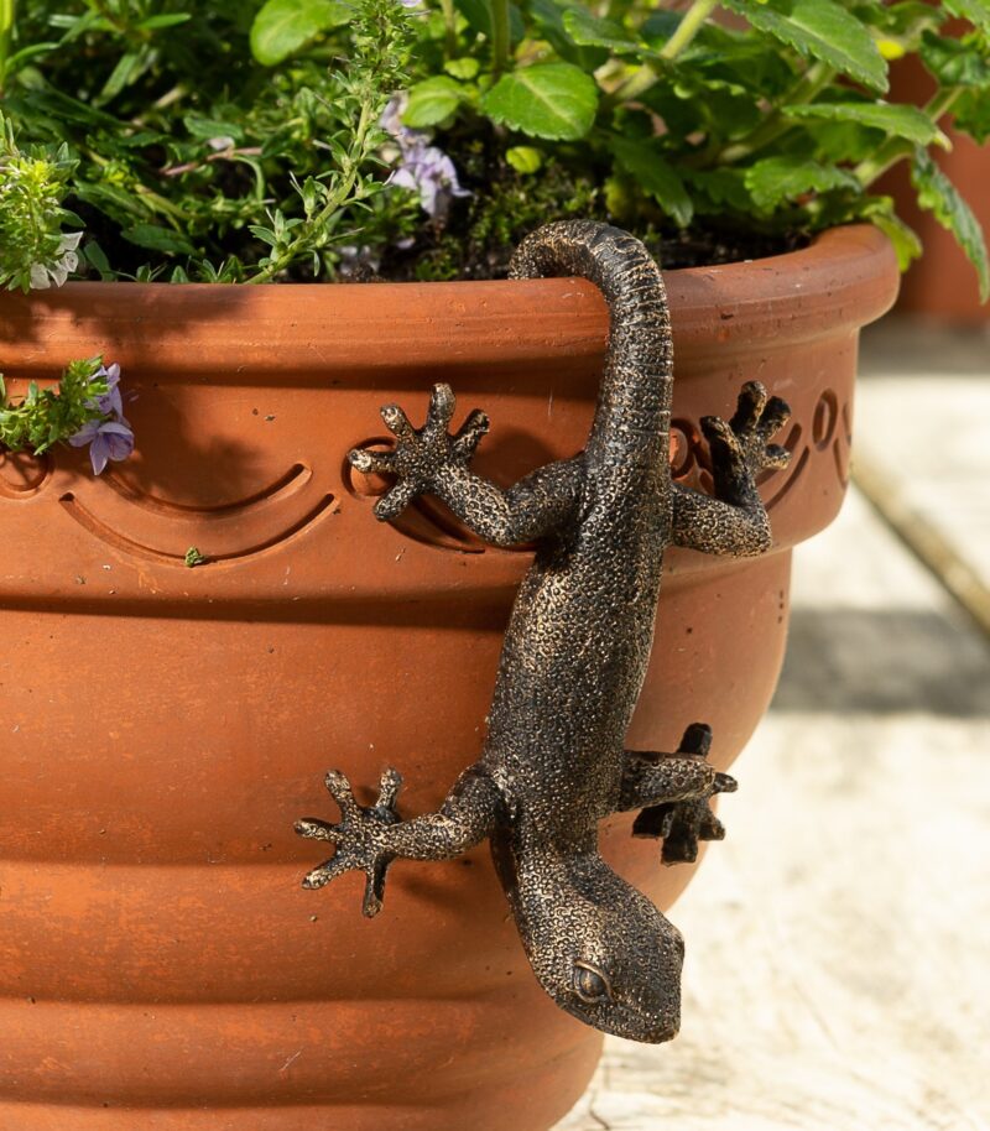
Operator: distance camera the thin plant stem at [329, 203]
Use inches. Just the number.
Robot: 20.7
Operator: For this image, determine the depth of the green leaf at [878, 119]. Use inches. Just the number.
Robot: 23.3
